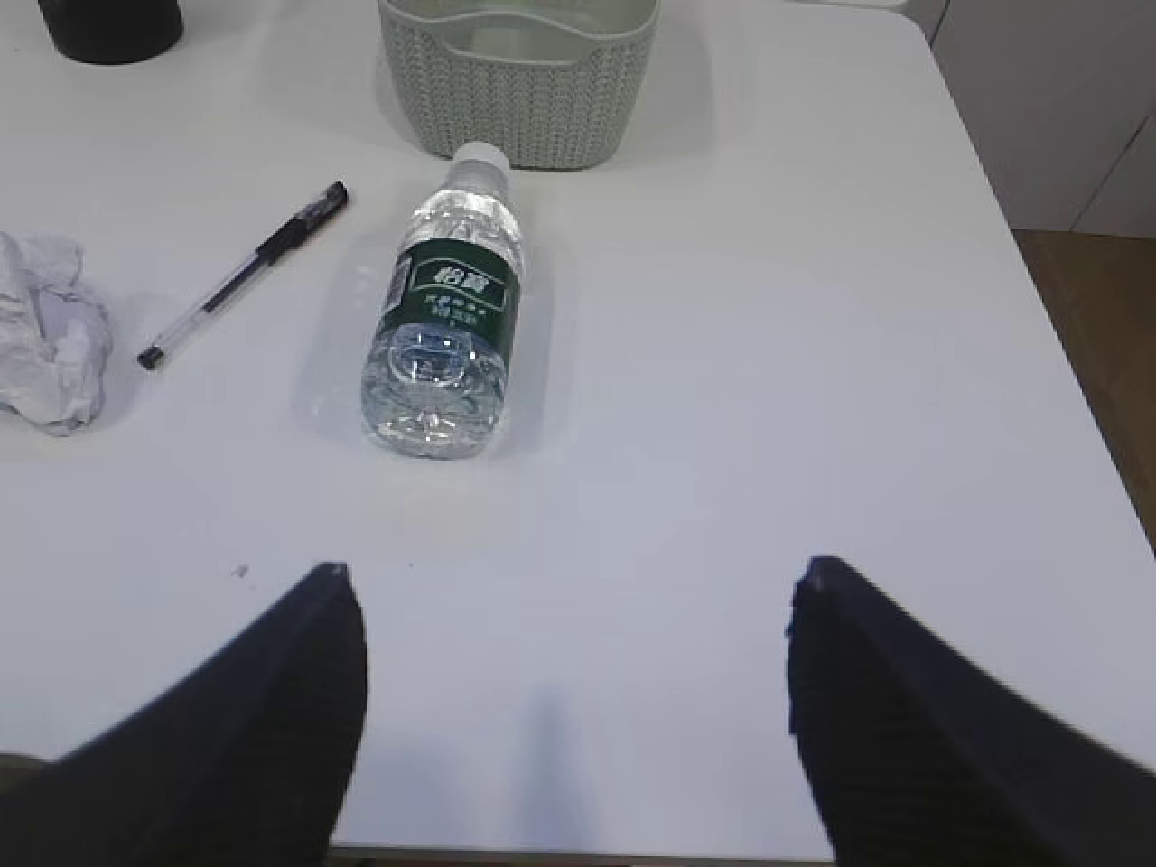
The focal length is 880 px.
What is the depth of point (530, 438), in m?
0.406
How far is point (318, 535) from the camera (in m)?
0.367
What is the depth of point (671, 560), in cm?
37.2
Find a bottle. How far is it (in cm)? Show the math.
Pixel: (447, 307)
Edge pixels: (387, 290), (517, 310)
Size in pixels = √((517 - 387)² + (310 - 290)²) = 132 px
Physical size ≈ 5.8 cm
Distance from the camera = focal length · physical size / size in pixels = 880 · 5.8 / 132 = 38.7 cm
